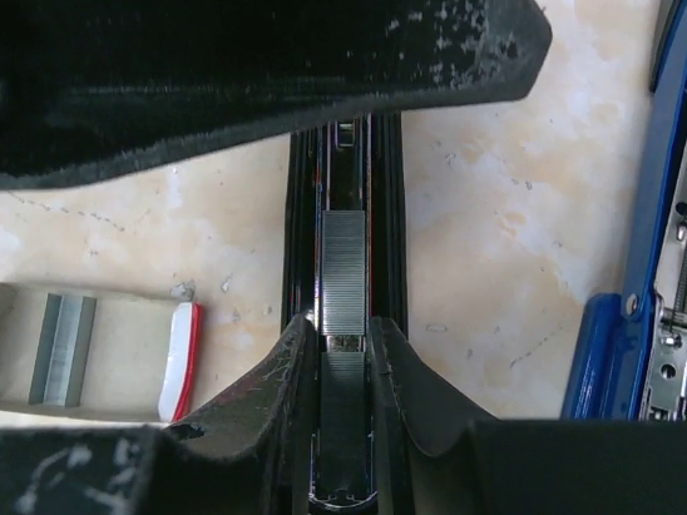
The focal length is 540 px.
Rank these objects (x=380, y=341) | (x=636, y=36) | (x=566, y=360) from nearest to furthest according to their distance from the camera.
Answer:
(x=380, y=341), (x=566, y=360), (x=636, y=36)

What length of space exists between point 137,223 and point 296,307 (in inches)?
2.77

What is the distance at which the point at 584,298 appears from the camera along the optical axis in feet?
0.566

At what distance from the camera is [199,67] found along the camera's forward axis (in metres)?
0.069

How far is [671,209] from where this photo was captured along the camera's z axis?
15.1 centimetres

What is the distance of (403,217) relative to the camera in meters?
0.164

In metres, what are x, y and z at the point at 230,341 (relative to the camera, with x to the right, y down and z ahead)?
(-0.037, 0.028, 0.180)

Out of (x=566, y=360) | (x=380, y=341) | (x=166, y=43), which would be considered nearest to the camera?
(x=166, y=43)

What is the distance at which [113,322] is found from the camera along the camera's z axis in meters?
0.183

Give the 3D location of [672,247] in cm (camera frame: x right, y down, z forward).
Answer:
(9.3, -0.3, 14.9)

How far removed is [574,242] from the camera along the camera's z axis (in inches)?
6.95

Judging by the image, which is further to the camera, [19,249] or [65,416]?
[19,249]

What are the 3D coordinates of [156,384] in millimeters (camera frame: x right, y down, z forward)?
(-61, 41, 178)

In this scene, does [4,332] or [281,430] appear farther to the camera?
[4,332]

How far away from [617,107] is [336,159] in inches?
4.08

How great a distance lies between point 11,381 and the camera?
18.0 centimetres

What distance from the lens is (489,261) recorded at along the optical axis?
0.178 m

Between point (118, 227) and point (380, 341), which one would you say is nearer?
point (380, 341)

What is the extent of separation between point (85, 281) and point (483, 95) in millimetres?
156

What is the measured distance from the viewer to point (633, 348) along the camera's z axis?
144 mm

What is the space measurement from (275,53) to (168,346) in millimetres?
131

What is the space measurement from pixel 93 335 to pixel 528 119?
0.542ft

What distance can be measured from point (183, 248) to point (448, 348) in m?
0.095
